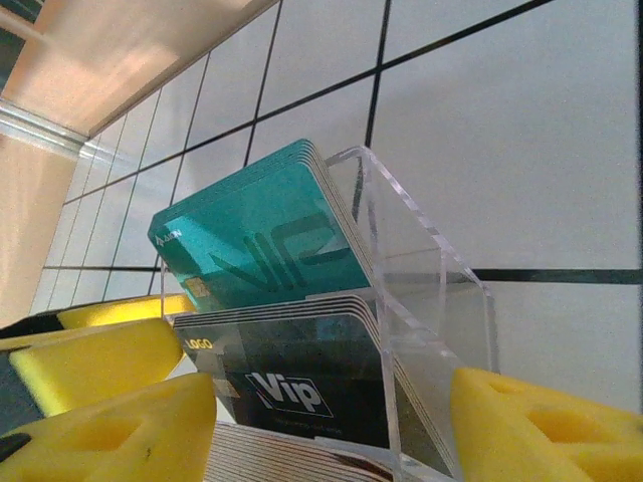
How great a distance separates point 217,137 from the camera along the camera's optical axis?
0.294 metres

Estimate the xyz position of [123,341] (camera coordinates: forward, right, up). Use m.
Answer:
(0.113, -0.057, -0.028)

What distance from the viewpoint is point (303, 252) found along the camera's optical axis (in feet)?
0.347

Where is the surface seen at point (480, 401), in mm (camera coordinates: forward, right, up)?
(75, 31, -30)

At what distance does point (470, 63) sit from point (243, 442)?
6.13 inches

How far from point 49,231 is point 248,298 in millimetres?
701

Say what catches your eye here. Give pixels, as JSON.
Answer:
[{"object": "clear stepped acrylic stand", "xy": [422, 291]}]

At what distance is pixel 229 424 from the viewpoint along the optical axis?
0.392 feet

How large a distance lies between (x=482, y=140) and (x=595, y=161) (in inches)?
1.47

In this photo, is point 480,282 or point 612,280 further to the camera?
point 480,282

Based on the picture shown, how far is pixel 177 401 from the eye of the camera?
0.075m

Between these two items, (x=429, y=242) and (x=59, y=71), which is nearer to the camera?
(x=429, y=242)

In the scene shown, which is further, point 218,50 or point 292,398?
point 218,50

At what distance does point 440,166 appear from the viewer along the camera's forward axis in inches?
5.96

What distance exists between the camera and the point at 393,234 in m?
0.156

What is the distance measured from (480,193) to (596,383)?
0.217 feet

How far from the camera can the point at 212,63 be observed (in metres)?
0.339

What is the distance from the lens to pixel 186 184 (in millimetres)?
309
